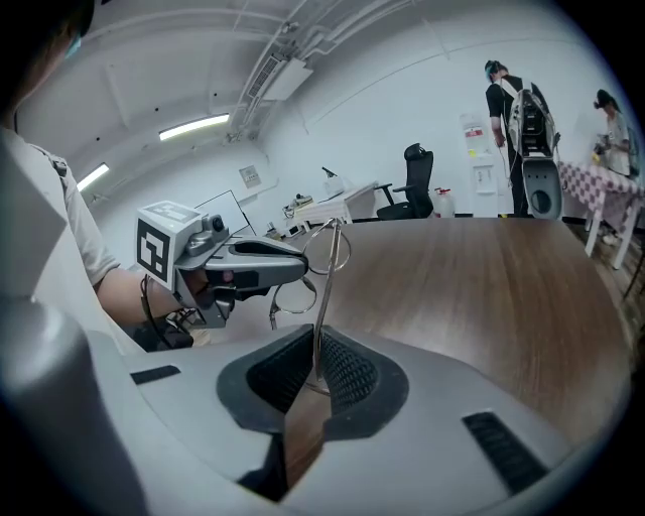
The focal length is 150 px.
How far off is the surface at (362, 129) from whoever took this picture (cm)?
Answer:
183.9
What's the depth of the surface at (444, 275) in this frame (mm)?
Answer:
275
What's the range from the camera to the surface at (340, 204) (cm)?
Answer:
175.7
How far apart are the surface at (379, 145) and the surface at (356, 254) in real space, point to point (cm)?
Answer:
214.9
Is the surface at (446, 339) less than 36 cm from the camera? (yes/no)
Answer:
yes
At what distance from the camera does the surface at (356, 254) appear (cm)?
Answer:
50.6
